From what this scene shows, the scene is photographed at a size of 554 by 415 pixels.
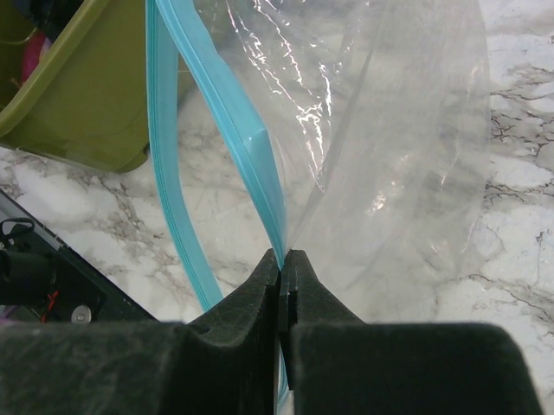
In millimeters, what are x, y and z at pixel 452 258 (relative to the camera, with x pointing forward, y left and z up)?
(308, -149, -43)

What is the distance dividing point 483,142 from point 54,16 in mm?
407

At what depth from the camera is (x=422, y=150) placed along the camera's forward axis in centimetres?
33.8

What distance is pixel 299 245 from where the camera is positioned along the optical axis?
367mm

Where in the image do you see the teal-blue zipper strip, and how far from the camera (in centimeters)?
(223, 118), 11.5 centimeters

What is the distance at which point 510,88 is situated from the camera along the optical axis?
0.318 m

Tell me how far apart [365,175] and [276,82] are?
15.5cm

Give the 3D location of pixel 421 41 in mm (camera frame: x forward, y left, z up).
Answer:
(362, -144, 165)

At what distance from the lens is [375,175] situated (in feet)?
1.154

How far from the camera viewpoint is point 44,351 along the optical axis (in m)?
0.034

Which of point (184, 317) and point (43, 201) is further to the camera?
point (43, 201)

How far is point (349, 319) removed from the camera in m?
0.079

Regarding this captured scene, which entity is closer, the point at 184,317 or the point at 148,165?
the point at 184,317

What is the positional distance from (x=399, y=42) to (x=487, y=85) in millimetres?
98

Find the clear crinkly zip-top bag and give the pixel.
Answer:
[401,130]

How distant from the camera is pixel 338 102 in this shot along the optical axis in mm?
386

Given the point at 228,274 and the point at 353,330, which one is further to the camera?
the point at 228,274

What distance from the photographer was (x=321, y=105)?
0.393m

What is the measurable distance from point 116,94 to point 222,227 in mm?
169
